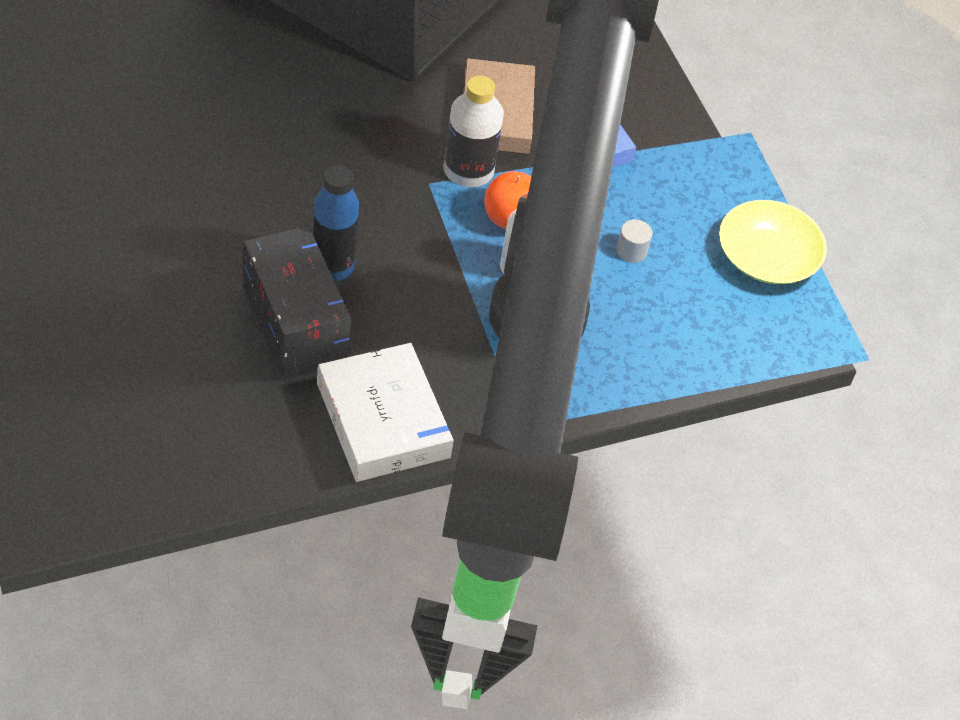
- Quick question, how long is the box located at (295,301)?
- 0.14 m
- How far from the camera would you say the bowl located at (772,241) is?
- 2.14 m
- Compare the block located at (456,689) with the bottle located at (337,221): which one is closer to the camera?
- the block
